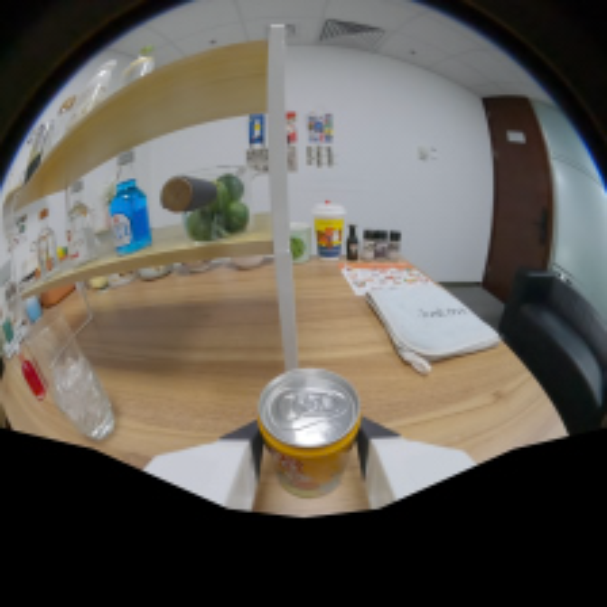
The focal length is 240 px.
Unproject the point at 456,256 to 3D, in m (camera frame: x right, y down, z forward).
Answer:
(1.652, -0.532, 2.135)

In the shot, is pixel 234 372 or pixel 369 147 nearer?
pixel 234 372

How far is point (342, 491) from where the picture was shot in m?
0.138

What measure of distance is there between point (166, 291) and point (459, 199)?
2559 millimetres

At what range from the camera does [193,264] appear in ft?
1.868

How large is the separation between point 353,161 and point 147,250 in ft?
6.502

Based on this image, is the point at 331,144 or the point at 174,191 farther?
the point at 331,144

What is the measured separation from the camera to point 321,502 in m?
0.130

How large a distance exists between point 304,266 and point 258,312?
242 mm

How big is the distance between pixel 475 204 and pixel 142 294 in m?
2.837

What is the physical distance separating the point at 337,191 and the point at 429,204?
91.6 centimetres

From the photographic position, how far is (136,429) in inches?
6.82

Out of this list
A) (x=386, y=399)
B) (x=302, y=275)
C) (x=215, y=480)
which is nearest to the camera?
(x=215, y=480)

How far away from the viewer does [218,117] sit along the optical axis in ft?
0.780

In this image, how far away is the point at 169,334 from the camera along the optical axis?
0.332 m

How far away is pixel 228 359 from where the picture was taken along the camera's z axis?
0.285 metres

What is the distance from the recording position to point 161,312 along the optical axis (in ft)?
1.304

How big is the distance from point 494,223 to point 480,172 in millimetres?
621

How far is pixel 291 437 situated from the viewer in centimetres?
9.4

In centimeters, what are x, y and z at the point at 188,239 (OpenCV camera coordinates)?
(-9.7, -5.5, 17.8)

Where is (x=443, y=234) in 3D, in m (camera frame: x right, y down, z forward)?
(1.406, -0.715, 2.016)

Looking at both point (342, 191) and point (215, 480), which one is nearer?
point (215, 480)

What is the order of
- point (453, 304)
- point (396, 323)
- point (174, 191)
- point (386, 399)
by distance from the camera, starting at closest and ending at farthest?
point (174, 191) < point (386, 399) < point (396, 323) < point (453, 304)
